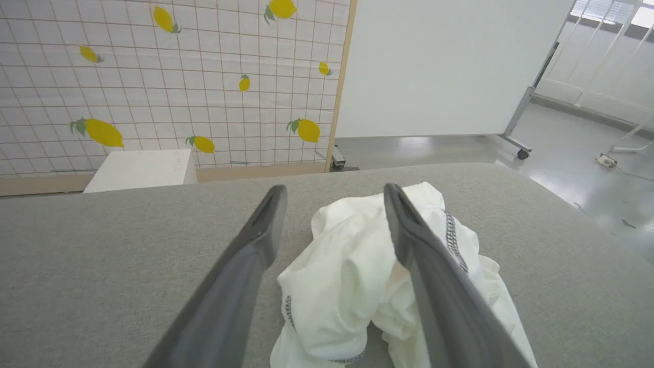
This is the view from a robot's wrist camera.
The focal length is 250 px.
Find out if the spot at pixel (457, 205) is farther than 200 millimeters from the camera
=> Yes
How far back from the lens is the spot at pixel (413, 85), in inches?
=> Approximately 42.4 inches.
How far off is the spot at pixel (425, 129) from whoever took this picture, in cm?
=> The depth is 124.6 centimeters.
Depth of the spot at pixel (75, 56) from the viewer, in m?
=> That's 0.565 meters.
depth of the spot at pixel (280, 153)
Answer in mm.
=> It's 890 millimeters away.
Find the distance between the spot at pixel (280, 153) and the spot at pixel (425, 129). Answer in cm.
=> The distance is about 76.5 centimeters.
